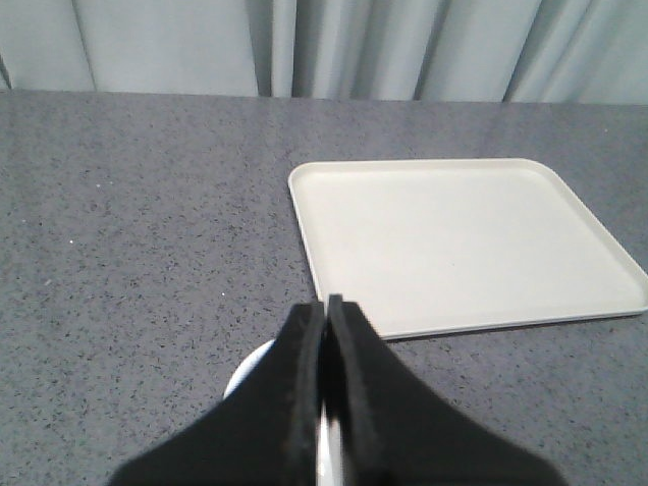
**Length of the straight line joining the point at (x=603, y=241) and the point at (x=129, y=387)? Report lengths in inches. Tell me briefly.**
They're about 17.4 inches apart.

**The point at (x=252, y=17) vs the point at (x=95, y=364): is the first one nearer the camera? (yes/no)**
No.

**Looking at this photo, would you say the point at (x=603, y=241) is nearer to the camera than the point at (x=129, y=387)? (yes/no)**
No.

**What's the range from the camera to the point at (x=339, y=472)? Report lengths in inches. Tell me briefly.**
I'd say 3.9 inches.

